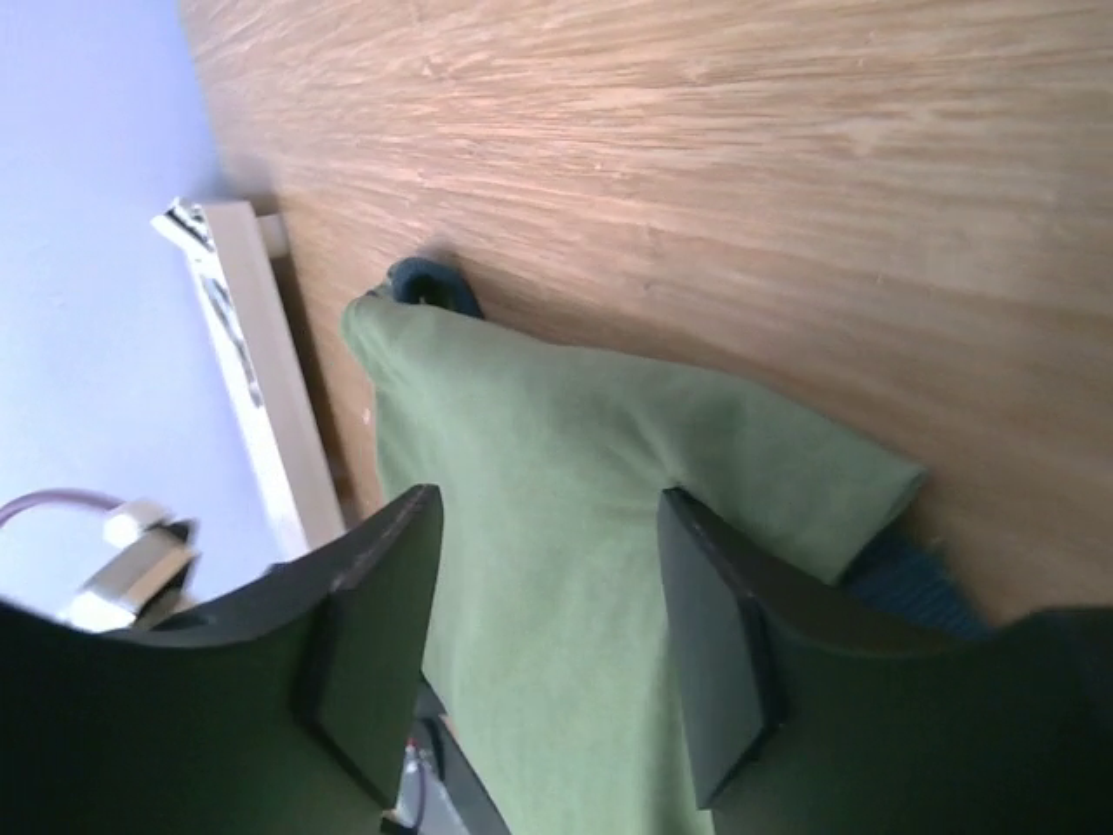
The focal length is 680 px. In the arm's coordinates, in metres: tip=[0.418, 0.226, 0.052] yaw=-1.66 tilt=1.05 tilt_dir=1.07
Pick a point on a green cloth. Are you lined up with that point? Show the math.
Green cloth: at (550, 444)
Where the gripper would land if lowered straight down: (610, 475)
Gap right in the picture ~ -0.018 m
Gap up in the picture ~ -0.001 m
Picture right, in the arm's axes = (cos(yaw), sin(yaw)) = (cos(-1.66), sin(-1.66)) = (-0.089, -0.996)
Picture up, in the arm's axes = (-sin(yaw), cos(yaw)) = (0.996, -0.089)
Move = gap right * picture right + gap up * picture up = -0.018 * (-0.089, -0.996) + (-0.001) * (0.996, -0.089) = (0.001, 0.018) m
Goal = tip + move = (0.418, 0.226) + (0.001, 0.018) = (0.419, 0.244) m
Distance to move = sqrt(0.001**2 + 0.018**2) = 0.018 m
Lined up (within 0.02 m)? 0.018 < 0.02, so yes
